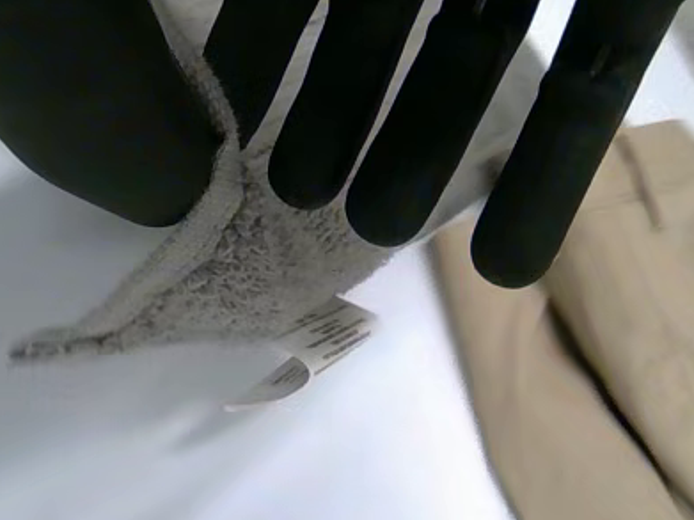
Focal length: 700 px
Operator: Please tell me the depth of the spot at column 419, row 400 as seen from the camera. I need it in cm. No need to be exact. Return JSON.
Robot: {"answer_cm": 29}
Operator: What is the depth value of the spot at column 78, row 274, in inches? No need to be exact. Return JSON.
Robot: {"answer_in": 8}
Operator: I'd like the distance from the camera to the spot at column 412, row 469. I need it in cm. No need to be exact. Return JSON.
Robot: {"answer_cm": 28}
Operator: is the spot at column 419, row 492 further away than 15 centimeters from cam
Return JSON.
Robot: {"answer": true}
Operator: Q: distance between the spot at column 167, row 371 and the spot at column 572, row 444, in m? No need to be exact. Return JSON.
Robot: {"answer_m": 0.18}
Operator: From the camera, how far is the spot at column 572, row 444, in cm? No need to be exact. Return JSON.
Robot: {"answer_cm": 30}
